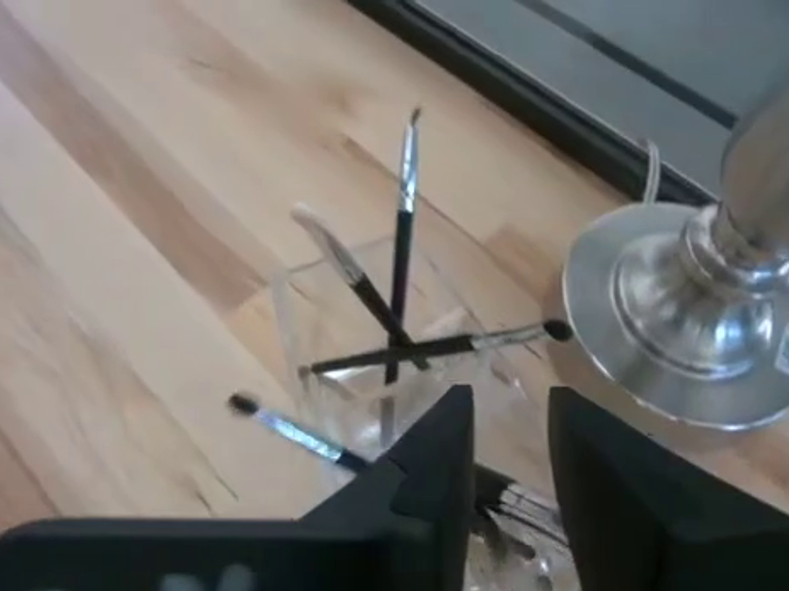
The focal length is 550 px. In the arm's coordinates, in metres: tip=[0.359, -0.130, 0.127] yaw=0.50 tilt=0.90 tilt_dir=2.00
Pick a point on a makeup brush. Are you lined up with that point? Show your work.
Makeup brush: pixel (462, 343)
Going straight down, the gripper lands at: (448, 525)
Offset right in the picture: about -0.003 m
Offset up in the picture: about 0.044 m
Picture right, in the arm's axes = (cos(yaw), sin(yaw)) = (cos(0.50), sin(0.50)) = (0.878, 0.479)
Picture up, in the arm's axes = (-sin(yaw), cos(yaw)) = (-0.479, 0.878)
Move = offset right * picture right + offset up * picture up = -0.003 * (0.878, 0.479) + 0.044 * (-0.479, 0.878) = (-0.024, 0.037) m
Goal = tip + move = (0.359, -0.130) + (-0.024, 0.037) = (0.335, -0.093) m
Length of the move = sqrt((-0.024)^2 + 0.037^2) = 0.044 m
Lined up (within 0.02 m)? 0.044 >= 0.02, so no
